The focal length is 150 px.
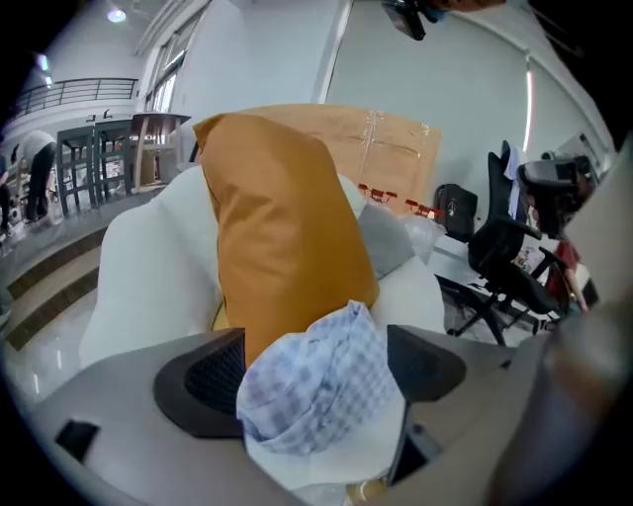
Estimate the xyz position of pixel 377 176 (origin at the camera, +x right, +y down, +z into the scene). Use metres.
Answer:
(0.361, -0.470, 0.810)

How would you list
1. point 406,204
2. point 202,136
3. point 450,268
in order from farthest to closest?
point 450,268, point 406,204, point 202,136

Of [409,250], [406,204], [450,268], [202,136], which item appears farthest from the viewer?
[450,268]

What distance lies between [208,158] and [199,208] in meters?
0.108

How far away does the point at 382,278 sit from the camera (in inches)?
18.48

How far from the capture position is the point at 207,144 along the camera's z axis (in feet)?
0.728

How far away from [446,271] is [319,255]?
122.5 centimetres

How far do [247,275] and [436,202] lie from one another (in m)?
1.319

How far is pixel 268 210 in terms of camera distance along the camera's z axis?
0.198m

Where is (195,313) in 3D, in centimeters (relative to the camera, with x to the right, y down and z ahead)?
(-22.6, 11.1, 22.0)

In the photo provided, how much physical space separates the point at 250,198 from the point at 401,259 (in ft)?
1.601

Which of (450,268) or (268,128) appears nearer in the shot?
(268,128)

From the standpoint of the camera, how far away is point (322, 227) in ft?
0.755

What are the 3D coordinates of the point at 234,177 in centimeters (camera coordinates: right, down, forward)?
(-13.1, -12.2, 20.4)

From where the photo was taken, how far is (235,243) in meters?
0.202

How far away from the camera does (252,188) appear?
19.8 centimetres

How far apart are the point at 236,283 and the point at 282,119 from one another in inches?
46.38

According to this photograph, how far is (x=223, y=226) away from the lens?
21.5cm

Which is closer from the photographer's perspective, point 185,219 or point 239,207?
point 239,207

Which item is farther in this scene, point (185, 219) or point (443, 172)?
point (443, 172)

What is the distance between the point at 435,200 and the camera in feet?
3.095

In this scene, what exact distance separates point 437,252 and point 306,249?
113.7 cm

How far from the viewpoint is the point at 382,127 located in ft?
2.250
